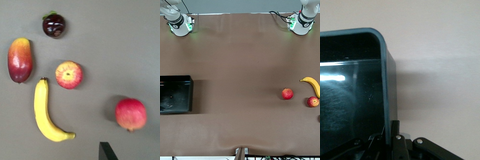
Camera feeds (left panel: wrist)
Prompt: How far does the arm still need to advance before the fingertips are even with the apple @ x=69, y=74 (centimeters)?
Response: 29.8

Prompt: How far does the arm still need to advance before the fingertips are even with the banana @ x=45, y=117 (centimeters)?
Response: 34.1

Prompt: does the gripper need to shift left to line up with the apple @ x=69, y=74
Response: no

